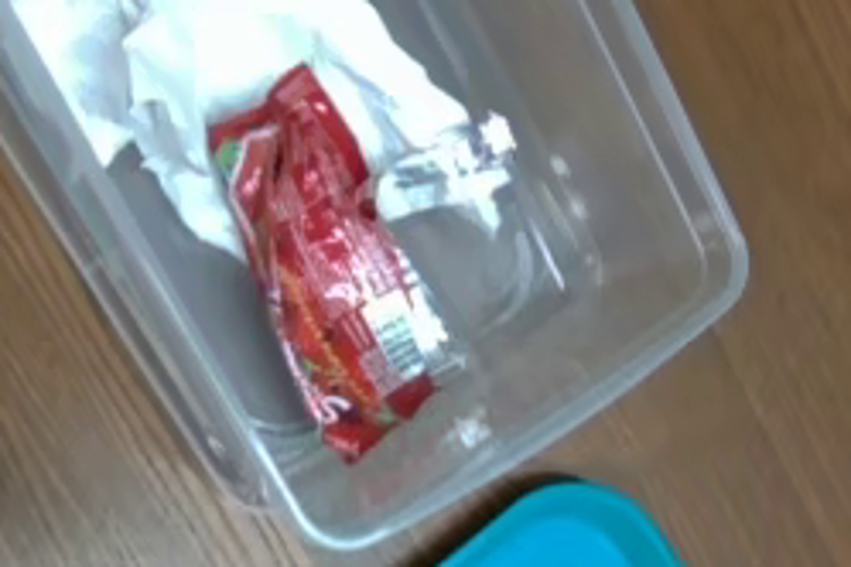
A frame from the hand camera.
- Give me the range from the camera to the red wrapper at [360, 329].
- 412 mm.
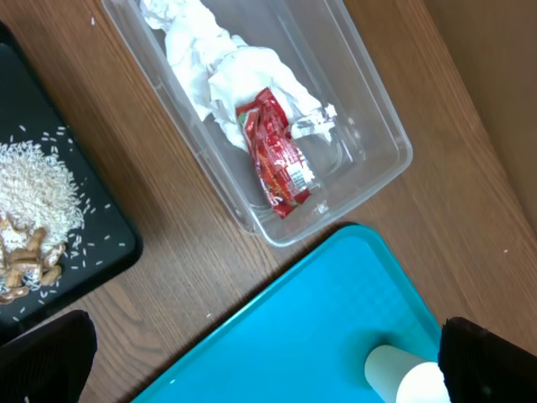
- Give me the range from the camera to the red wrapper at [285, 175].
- 397 mm.
